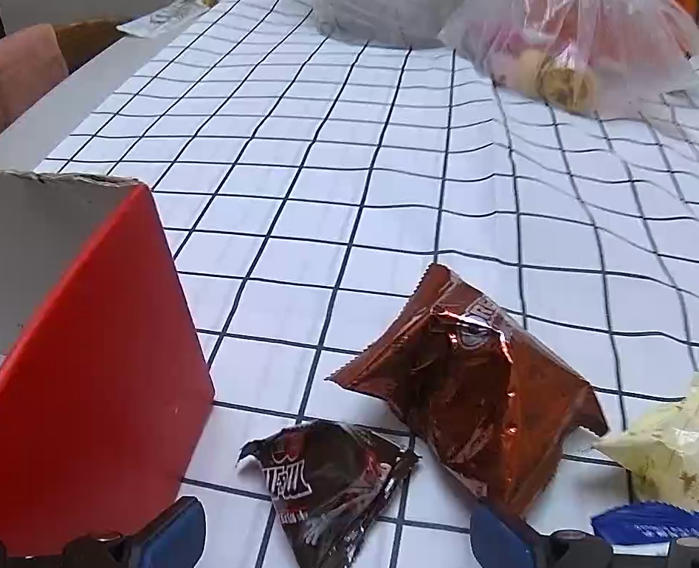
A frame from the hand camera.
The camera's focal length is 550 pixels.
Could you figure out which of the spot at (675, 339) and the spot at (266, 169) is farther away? spot at (266, 169)
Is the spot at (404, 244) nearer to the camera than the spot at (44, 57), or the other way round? spot at (404, 244)
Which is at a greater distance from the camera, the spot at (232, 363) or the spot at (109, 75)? spot at (109, 75)
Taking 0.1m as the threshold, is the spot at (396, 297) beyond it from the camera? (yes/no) yes
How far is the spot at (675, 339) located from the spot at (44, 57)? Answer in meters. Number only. 0.807
